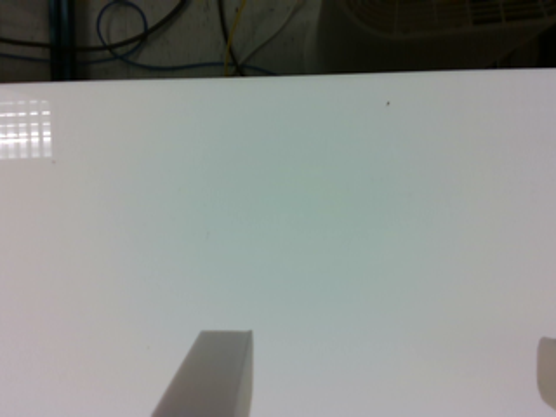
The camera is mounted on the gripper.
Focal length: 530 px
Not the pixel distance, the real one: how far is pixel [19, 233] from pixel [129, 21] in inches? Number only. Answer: 40.5
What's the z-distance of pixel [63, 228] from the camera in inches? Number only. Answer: 12.1
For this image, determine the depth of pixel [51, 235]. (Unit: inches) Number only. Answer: 12.2
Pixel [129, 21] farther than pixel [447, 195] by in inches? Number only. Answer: 36.0
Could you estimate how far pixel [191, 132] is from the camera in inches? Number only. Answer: 12.1
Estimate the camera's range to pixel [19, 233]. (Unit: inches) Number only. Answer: 12.2
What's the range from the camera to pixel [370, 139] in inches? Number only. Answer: 12.1
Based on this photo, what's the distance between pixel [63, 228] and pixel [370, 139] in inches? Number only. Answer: 7.2
